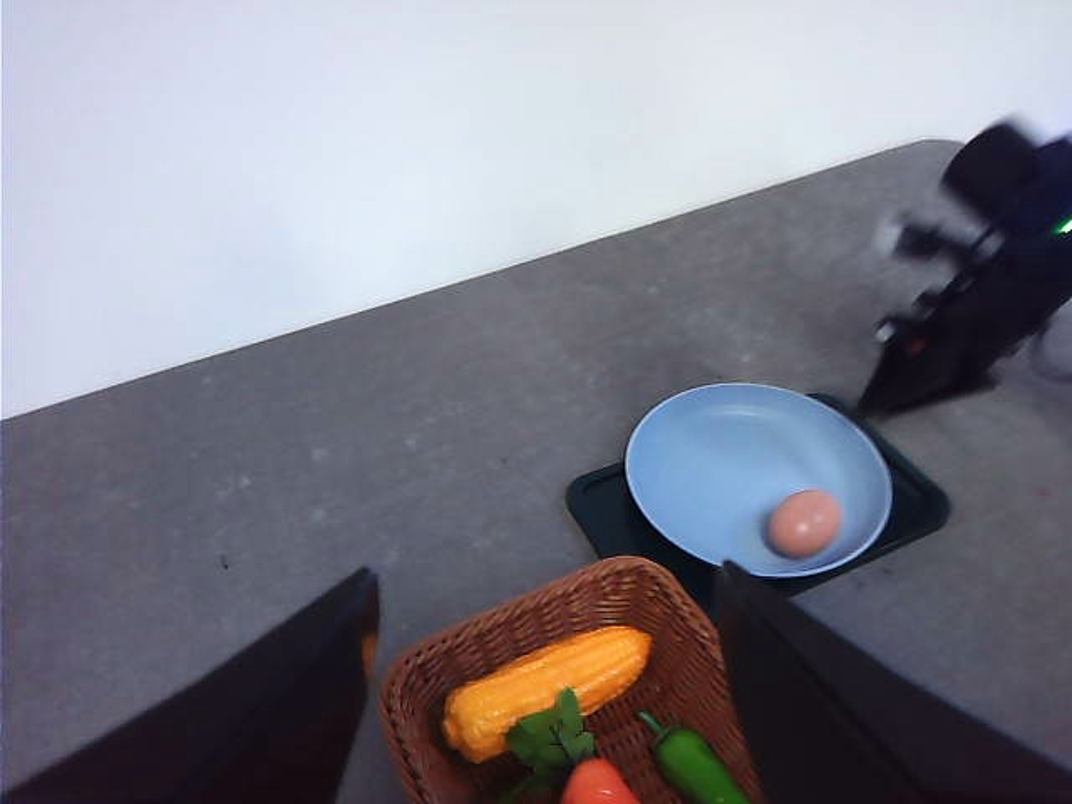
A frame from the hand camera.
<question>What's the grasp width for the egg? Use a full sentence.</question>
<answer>The egg is approximately 0.059 m in width.</answer>
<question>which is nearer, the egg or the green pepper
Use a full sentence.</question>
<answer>Comparing how far the egg and the green pepper are from the camera, the nearer is the green pepper.</answer>
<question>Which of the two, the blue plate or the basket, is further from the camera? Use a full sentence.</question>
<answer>Out of the blue plate and the basket, the one further from the camera is the blue plate.</answer>
